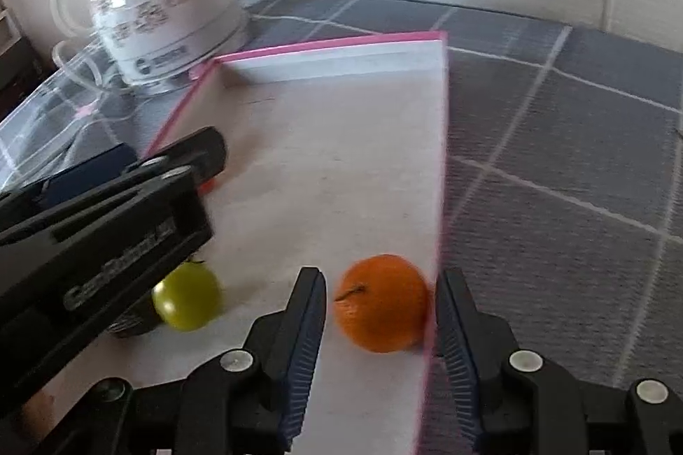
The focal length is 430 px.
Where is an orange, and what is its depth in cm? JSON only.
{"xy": [382, 303], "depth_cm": 15.3}
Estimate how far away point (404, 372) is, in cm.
16.5
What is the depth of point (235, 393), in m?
0.067
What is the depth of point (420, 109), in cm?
27.9
